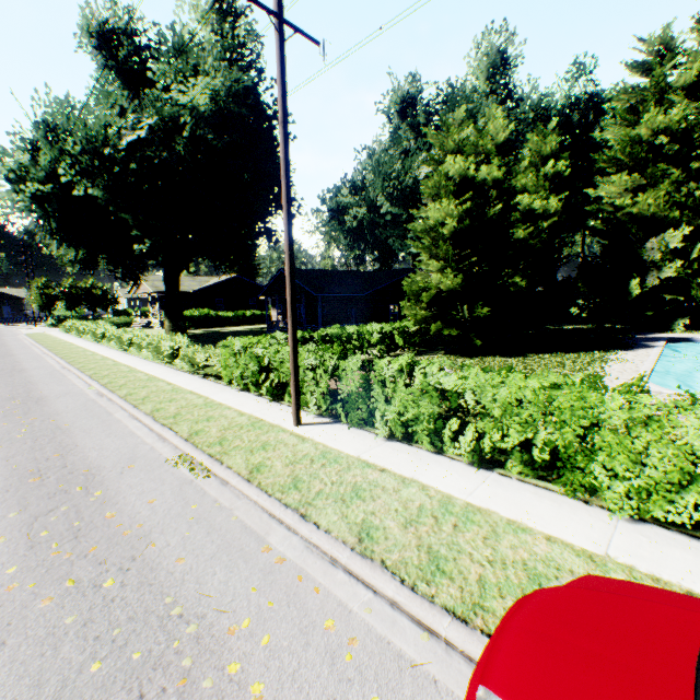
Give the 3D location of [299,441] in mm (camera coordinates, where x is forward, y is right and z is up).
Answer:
(7688, -1117, -2006)

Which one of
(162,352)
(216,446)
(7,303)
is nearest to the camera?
(216,446)

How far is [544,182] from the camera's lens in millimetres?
27781

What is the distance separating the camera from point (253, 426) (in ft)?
28.5

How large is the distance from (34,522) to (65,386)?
10887 mm

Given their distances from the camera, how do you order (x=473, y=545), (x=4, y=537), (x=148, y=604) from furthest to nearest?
(x=4, y=537), (x=473, y=545), (x=148, y=604)

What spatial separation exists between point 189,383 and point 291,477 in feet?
29.4

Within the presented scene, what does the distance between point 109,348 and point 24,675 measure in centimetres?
2582

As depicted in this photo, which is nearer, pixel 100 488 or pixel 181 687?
pixel 181 687

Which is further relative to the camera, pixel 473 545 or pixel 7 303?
pixel 7 303

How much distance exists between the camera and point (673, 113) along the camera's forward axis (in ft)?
82.3

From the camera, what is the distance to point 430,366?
22.9ft

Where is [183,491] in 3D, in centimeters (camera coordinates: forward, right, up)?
(596, -284, -241)

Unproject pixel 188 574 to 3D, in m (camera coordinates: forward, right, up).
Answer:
(4.13, -1.90, -2.65)

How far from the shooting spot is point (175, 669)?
10.0ft

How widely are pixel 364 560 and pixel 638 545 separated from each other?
3.38 meters

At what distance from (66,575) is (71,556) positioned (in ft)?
1.25

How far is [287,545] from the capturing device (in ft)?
15.1

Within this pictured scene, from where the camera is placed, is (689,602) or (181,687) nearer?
(689,602)

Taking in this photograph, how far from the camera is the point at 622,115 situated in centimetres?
2897

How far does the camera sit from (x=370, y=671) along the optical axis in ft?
9.93

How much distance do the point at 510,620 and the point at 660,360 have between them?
24762 mm

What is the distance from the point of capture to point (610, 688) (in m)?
1.90
